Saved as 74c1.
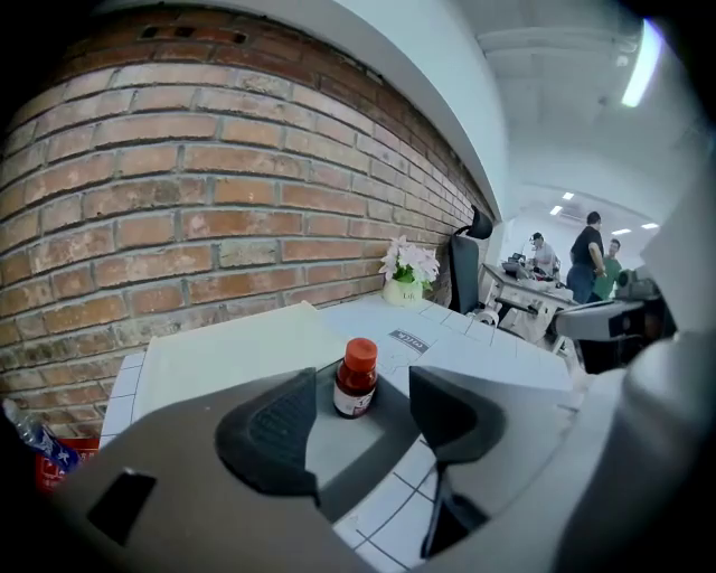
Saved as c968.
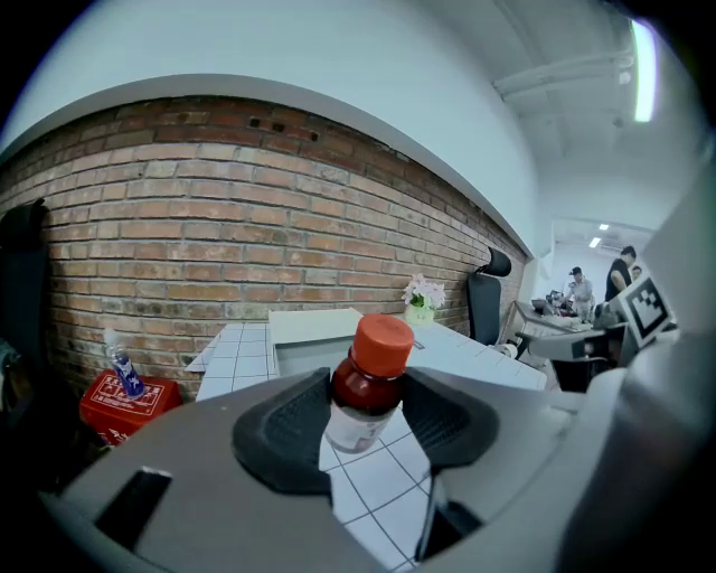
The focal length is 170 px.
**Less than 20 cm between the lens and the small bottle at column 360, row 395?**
yes

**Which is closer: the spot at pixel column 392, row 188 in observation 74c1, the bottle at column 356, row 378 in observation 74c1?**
the bottle at column 356, row 378 in observation 74c1

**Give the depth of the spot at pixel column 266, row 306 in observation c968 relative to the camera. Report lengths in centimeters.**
49.3 cm

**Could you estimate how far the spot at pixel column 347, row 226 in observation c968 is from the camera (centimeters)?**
56.6 cm

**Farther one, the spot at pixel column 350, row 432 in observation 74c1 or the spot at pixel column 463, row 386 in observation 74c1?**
the spot at pixel column 350, row 432 in observation 74c1

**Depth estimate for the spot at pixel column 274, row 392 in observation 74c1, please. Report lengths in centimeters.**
6.1 cm

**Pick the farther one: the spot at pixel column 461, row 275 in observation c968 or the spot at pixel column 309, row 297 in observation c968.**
the spot at pixel column 461, row 275 in observation c968

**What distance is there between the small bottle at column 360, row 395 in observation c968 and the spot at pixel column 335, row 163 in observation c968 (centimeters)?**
63.2 cm

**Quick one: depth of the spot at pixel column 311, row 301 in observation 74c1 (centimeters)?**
42.1 cm

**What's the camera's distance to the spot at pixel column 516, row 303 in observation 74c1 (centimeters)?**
93.3 cm

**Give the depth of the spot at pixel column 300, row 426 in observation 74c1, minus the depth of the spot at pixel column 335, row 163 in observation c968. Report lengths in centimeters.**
-42.1 cm

